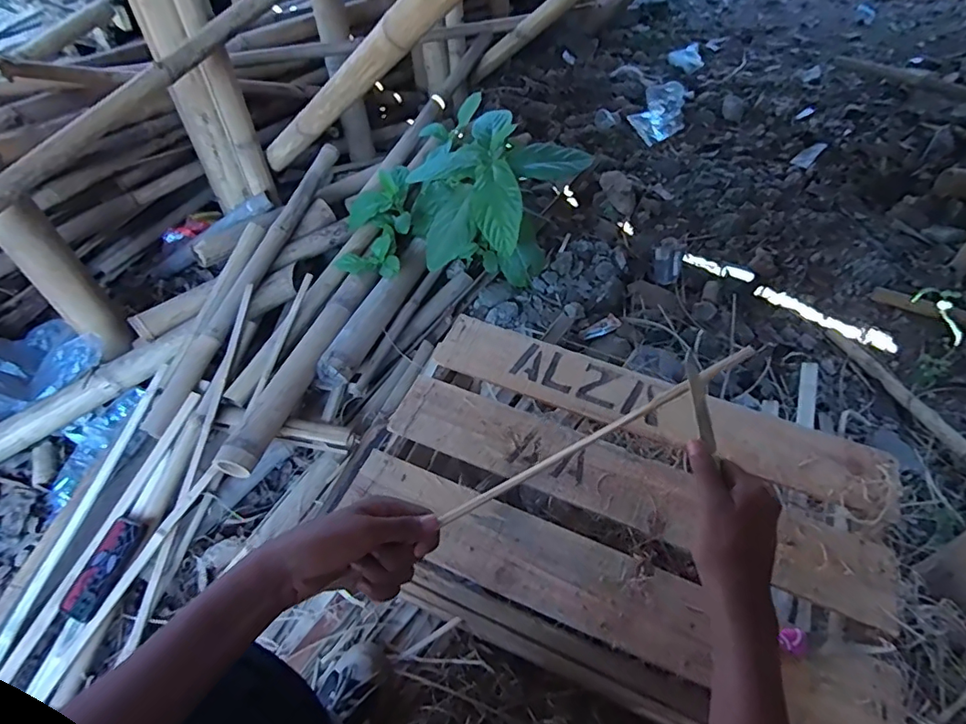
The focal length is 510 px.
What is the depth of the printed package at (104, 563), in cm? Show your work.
Endpoints: (136, 520), (71, 618)
True size ≈ 20.7 cm
Apparent size = √((136 − 71)² + (618 − 520)²) = 118 px
Depth = focal length × true size / apparent size = 510 × 20.7 / 118 = 89.5 cm
